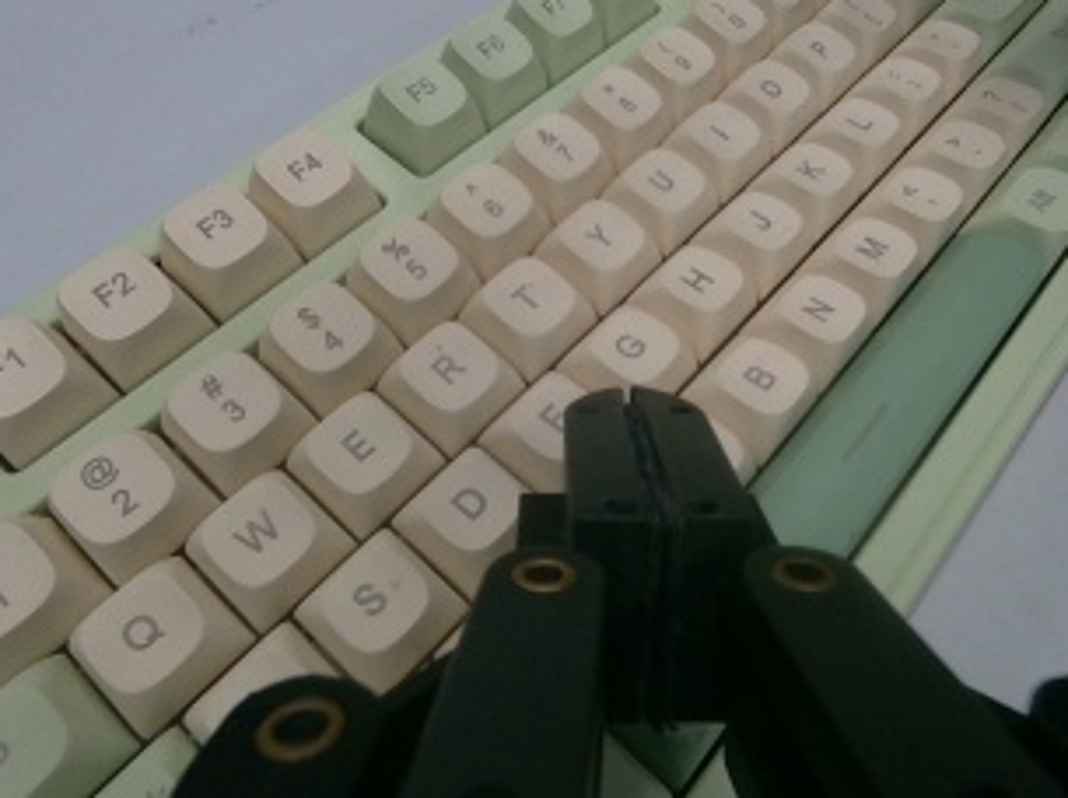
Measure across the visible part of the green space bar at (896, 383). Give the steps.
Physical size ≈ 1.7 cm
Edge pixels: (858, 355), (942, 418)
Apparent size = sqrt((942 - 858)^2 + (418 - 355)^2) = 105 px
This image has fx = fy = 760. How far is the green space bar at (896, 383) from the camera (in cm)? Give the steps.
Depth = focal length * physical size / apparent size = 760 * 1.7 / 105 = 12.3 cm
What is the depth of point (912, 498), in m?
0.119
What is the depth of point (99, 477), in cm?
10.6
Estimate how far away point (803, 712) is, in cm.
5.4
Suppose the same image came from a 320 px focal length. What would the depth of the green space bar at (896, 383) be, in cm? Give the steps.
Depth = focal length * physical size / apparent size = 320 * 1.7 / 105 = 5.2 cm
